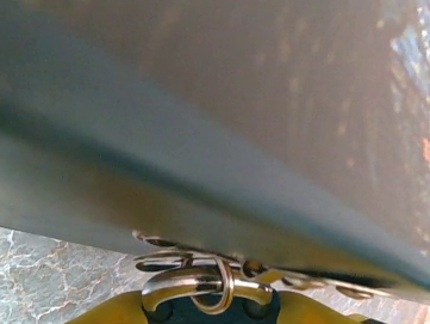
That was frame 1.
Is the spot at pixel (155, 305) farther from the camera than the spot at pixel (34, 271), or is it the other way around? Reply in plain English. Looks like the spot at pixel (34, 271).
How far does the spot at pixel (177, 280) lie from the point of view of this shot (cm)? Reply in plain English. It's 7.9 cm away.
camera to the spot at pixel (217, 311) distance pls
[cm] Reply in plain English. It's 8.1 cm away.
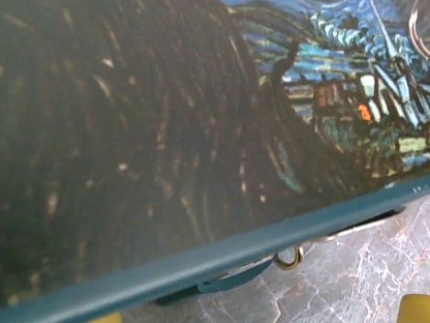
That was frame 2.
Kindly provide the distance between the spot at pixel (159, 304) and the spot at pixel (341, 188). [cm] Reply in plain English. They're about 7.0 cm apart.
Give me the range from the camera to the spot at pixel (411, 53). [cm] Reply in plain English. Estimated at 7.5 cm.
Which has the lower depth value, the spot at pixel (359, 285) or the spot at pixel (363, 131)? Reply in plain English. The spot at pixel (363, 131), by the look of it.
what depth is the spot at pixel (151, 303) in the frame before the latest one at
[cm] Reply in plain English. I'd estimate 8.0 cm.
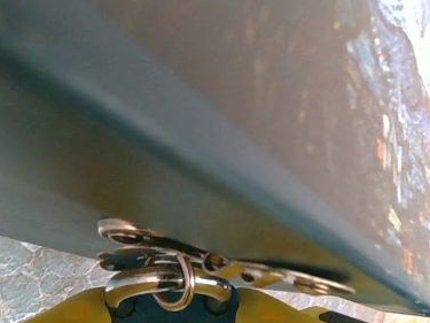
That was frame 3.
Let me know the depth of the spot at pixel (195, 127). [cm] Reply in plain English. That's 4.3 cm.
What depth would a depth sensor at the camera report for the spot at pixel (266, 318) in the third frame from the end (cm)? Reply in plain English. Approximately 8.4 cm.
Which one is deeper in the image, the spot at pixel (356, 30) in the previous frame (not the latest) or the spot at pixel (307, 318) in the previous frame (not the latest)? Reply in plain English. The spot at pixel (307, 318) in the previous frame (not the latest), I'd say.
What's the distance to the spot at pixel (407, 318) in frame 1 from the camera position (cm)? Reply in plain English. Somewhere near 51.7 cm.
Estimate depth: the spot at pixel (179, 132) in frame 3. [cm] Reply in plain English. About 4.2 cm.
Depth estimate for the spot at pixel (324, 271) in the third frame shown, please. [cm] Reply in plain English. Maybe 8.1 cm.
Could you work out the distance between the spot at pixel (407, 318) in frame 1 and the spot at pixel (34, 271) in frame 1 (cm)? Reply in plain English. I'd say 47.9 cm.
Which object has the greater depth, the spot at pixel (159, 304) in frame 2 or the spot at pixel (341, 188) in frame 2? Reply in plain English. The spot at pixel (159, 304) in frame 2 lies farther out.
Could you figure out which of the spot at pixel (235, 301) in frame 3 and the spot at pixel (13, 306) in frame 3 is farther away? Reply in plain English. The spot at pixel (13, 306) in frame 3.
